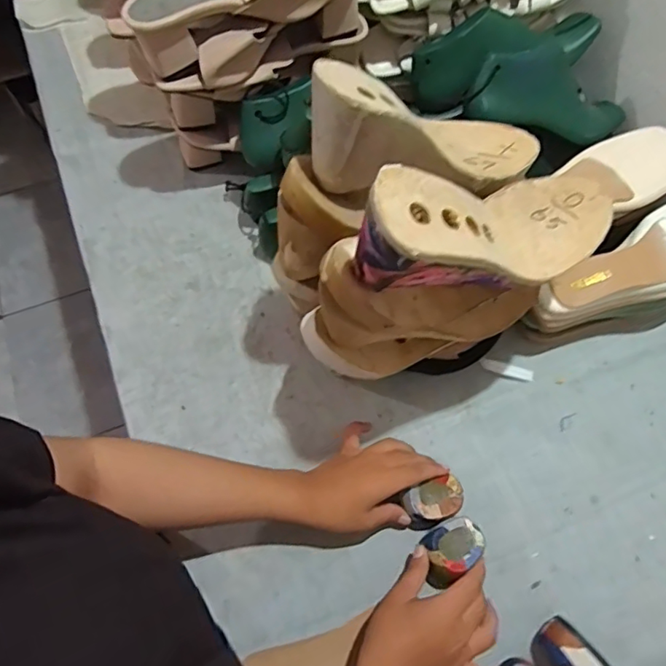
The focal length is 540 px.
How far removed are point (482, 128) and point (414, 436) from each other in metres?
0.32

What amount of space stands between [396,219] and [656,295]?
39.9 centimetres

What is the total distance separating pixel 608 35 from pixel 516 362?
437 mm

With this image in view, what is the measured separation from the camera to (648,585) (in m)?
0.55

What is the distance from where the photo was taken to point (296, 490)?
1.638 ft

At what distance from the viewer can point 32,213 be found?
1.52m

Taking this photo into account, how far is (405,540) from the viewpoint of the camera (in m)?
0.56

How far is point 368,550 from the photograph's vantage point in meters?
0.56

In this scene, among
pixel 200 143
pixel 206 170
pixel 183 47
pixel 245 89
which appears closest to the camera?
pixel 183 47

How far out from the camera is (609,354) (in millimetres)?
639

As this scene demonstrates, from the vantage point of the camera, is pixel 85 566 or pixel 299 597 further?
pixel 299 597

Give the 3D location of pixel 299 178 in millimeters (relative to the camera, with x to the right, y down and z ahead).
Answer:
(-25, -116, 401)

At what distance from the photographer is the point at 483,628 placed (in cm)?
48.3

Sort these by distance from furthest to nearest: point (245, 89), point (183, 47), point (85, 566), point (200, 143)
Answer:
point (200, 143), point (245, 89), point (183, 47), point (85, 566)

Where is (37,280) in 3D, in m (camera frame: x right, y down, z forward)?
(-0.808, -0.145, 1.467)

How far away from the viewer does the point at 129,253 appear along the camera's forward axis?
67.1 cm

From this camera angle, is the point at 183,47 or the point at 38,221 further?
the point at 38,221

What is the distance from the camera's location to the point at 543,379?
62.5 cm

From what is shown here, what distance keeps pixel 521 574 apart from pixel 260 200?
0.49 metres

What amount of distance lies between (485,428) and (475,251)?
0.31 m

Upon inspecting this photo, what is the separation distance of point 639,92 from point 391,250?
1.738ft

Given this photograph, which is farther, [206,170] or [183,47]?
[206,170]

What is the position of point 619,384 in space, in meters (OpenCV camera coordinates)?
(0.325, 0.058, 0.624)
